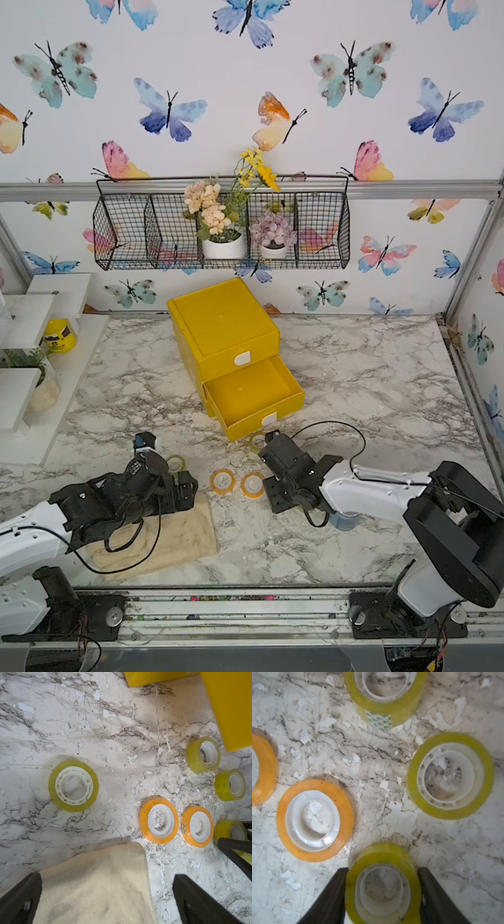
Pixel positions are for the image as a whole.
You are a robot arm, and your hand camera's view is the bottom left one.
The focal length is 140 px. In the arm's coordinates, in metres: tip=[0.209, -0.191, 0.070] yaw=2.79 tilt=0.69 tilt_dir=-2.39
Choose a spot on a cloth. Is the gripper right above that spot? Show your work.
Cloth: at (93, 894)
Going straight down, the gripper lands at: (89, 861)
Offset right in the image ≈ 0.006 m
Offset up in the image ≈ -0.032 m
Image right, in the arm's axes = (cos(yaw), sin(yaw)) = (cos(2.79), sin(2.79)) = (-0.939, 0.344)
Image up, in the arm's axes = (-sin(yaw), cos(yaw)) = (-0.344, -0.939)
Move = offset right × image right + offset up × image up = 0.006 × (-0.939, 0.344) + (-0.032) × (-0.344, -0.939) = (0.005, 0.032) m
Goal = tip + move = (0.209, -0.191) + (0.005, 0.032) = (0.214, -0.159) m
Distance to move = √(0.005² + 0.032²) = 0.032 m
Lined up (within 0.02 m)? 0.032 ≥ 0.02, so no
